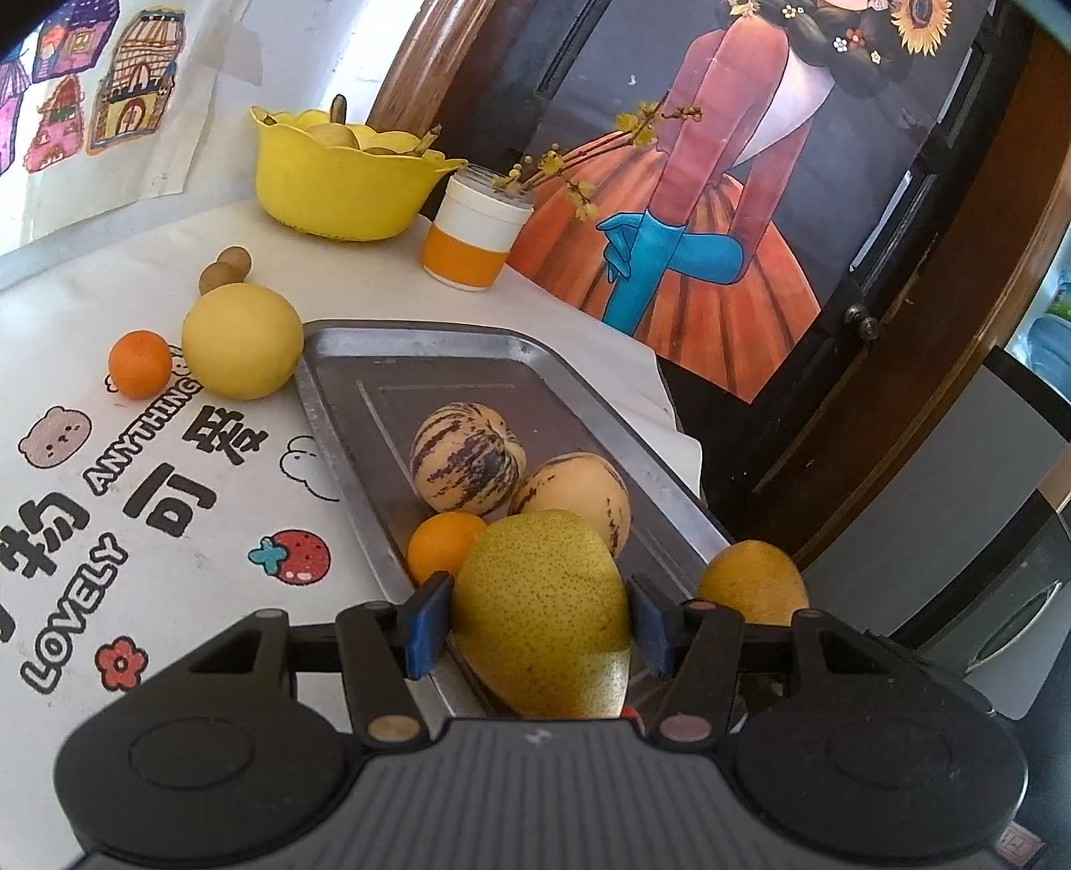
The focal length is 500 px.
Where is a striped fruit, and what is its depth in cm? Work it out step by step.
Pixel: (466, 460)
Edge pixels: (433, 413), (495, 507)
Size in the image = sqrt((495 - 433)^2 + (507 - 413)^2) = 113 px
Real size ≈ 4.5 cm
Depth = focal length * real size / size in the image = 500 * 4.5 / 113 = 19.9 cm
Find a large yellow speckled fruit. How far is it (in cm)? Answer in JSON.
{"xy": [541, 602], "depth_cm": 12.0}
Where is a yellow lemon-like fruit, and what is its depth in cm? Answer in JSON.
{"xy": [243, 336], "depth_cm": 17.8}
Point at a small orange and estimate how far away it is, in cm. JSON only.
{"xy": [139, 361], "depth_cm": 16.2}
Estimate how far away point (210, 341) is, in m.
0.17
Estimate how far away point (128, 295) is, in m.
0.21
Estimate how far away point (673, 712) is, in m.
0.06
